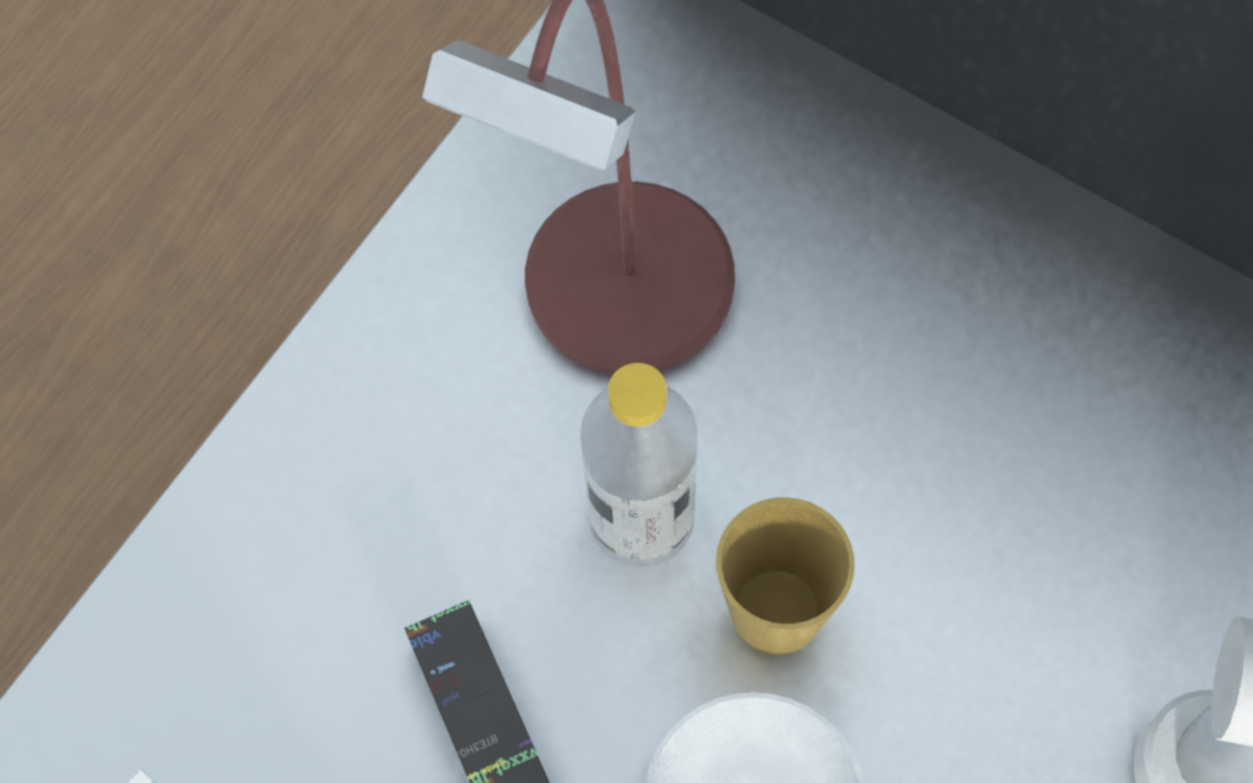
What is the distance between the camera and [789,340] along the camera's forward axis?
4.111 feet

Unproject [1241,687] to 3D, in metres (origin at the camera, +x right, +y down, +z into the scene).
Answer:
(0.288, 0.139, 0.949)

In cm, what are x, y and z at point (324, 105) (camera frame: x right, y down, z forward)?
(-31.0, -29.3, 207.6)

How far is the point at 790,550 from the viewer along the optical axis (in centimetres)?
116.5

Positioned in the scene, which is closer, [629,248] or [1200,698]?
[1200,698]

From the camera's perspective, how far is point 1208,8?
107.6 cm

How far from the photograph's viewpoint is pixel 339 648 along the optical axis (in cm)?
118.2

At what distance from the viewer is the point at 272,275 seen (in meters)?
2.002

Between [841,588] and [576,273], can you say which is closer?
[841,588]

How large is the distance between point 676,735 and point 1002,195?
1.349 feet

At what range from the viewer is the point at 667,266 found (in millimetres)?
1254

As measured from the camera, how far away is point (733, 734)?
1.150 metres

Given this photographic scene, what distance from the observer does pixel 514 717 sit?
1.121 meters

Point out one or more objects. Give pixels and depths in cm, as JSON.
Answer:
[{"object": "bottle", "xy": [639, 467], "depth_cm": 106.2}]

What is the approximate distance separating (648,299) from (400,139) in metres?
0.872

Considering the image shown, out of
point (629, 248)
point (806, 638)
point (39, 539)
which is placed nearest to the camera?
point (806, 638)

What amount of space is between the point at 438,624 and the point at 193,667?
0.503 ft

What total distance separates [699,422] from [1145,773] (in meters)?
0.330
